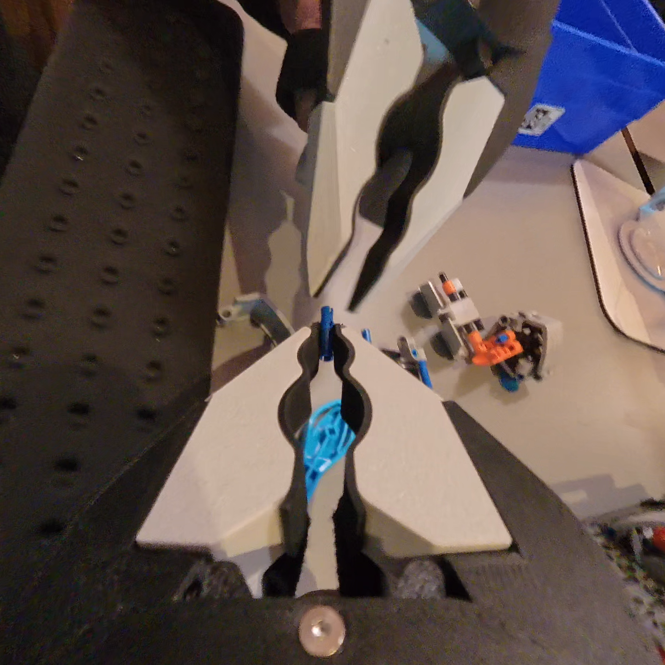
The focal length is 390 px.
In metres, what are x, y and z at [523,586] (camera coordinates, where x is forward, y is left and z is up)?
(0.056, -0.029, -0.039)

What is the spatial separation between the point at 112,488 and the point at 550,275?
37.0 centimetres

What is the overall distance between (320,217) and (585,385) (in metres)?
0.27

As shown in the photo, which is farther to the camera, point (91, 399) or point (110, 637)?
point (91, 399)

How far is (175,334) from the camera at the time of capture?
0.17 meters

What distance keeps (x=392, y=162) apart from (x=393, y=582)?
169 millimetres

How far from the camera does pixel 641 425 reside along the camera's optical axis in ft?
1.01

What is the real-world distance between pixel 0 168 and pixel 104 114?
5.6 centimetres

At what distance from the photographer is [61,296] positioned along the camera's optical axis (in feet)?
0.53

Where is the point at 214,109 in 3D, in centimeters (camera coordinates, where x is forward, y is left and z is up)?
(24.6, 7.2, 13.3)

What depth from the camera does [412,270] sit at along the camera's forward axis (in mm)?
282

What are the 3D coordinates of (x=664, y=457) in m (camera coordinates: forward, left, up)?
(0.303, -0.263, -0.101)

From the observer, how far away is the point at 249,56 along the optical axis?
0.31 metres

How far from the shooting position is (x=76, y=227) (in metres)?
0.18

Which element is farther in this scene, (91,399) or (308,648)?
(91,399)

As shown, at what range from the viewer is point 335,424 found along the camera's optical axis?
0.20 metres

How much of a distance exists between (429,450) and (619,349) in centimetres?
34.8

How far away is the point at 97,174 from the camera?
193mm

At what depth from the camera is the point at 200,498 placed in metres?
0.07

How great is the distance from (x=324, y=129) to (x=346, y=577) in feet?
0.62
